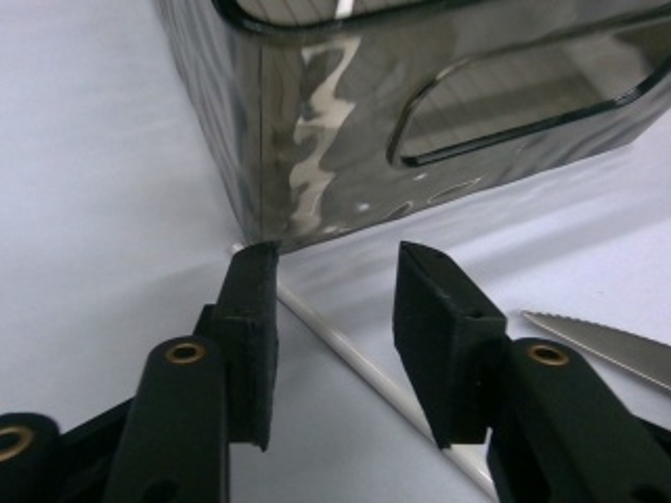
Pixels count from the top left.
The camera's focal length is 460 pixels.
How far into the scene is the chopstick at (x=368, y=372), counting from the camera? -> About 0.127m from the camera.
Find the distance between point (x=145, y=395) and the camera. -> Depth: 0.059m.
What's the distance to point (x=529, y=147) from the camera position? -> 0.141m.
